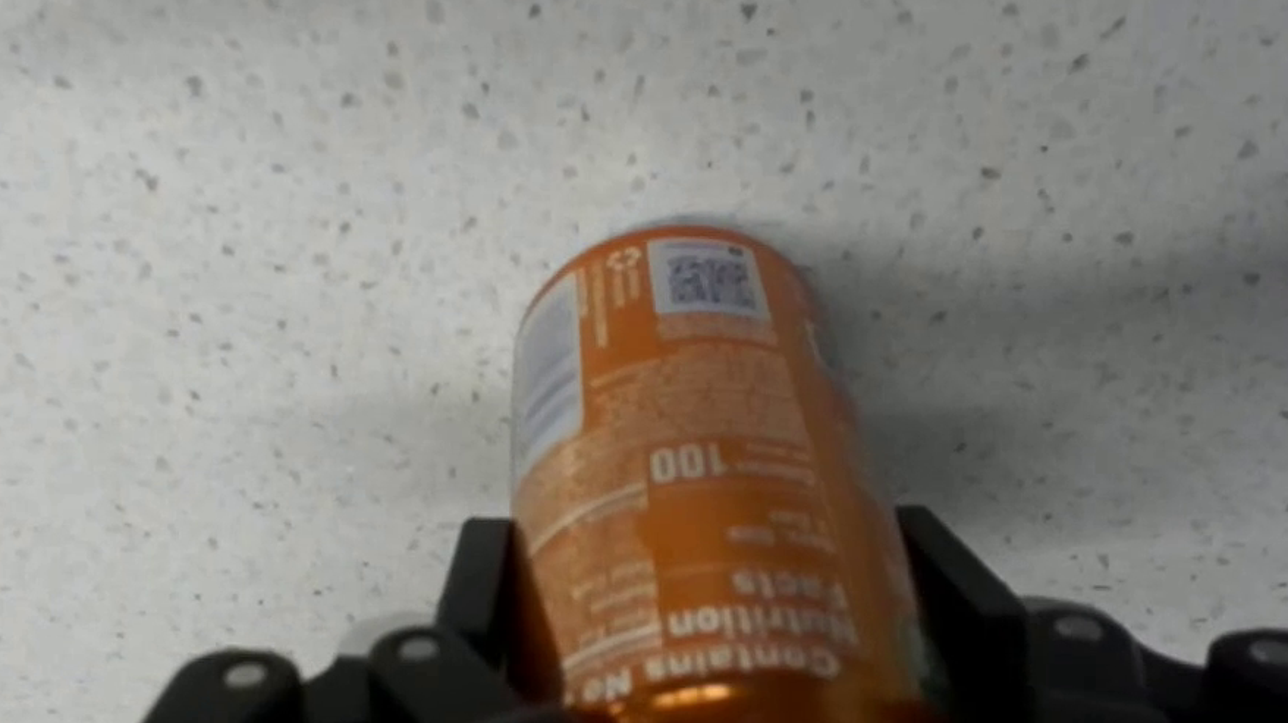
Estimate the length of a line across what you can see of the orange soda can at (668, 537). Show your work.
Actual span ≈ 5.0 cm
Edge pixels: (516, 573), (871, 490)
Span in the image = √((871 − 516)² + (573 − 490)²) = 365 px
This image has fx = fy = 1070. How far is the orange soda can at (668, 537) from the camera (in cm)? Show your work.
Distance = focal length × actual span ÷ span in the image = 1070 × 5.0 ÷ 365 = 14.7 cm
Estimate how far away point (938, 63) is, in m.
0.165
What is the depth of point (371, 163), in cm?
18.1
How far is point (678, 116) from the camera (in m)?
0.173
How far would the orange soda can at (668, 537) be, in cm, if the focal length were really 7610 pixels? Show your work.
Distance = focal length × actual span ÷ span in the image = 7610 × 5.0 ÷ 365 = 104.2 cm
